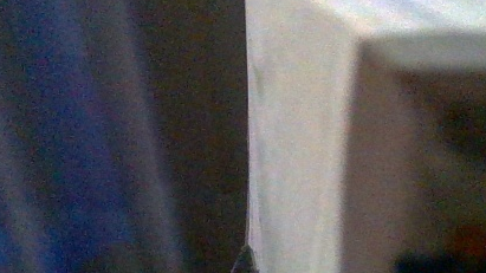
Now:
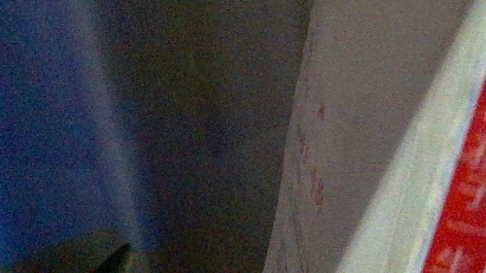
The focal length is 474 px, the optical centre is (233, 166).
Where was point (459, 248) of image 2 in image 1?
moved
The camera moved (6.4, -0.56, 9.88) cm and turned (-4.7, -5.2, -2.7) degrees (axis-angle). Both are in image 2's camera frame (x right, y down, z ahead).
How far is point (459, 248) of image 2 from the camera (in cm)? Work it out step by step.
In image 1: it moved, so can't triangulate
Depth by eye ≈ 6.0 cm
